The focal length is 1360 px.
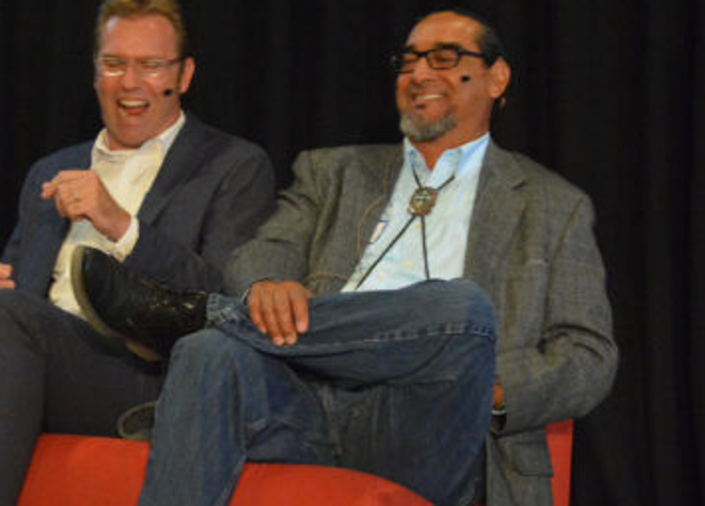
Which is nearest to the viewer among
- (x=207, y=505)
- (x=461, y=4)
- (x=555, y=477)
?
(x=207, y=505)

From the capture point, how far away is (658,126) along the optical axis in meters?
3.15

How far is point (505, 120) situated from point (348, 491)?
1.33m

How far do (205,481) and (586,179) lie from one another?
1.43 metres

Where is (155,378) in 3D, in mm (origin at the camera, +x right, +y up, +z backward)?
(-373, -237, -2566)

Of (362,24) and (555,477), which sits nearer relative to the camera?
(555,477)

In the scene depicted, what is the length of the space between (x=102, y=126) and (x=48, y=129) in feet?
0.47

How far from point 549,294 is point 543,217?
16 centimetres

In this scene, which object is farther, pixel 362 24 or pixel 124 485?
pixel 362 24

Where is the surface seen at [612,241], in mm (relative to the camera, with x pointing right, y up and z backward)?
(602, 27, -3206)

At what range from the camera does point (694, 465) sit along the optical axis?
124 inches

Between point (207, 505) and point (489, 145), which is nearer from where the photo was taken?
point (207, 505)

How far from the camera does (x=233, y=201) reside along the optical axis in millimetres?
2845

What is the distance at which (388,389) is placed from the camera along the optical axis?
2.31m

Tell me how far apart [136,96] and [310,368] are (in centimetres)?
91

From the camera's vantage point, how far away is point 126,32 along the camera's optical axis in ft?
9.68

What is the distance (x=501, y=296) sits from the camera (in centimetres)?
257

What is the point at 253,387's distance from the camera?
7.30 ft

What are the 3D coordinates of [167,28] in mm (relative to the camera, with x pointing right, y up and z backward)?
(-402, 488, -2977)

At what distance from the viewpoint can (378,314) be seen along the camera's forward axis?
2.22 m

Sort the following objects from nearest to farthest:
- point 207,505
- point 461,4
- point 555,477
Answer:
point 207,505, point 555,477, point 461,4

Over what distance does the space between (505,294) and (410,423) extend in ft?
1.34

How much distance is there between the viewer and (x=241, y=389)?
86.5 inches
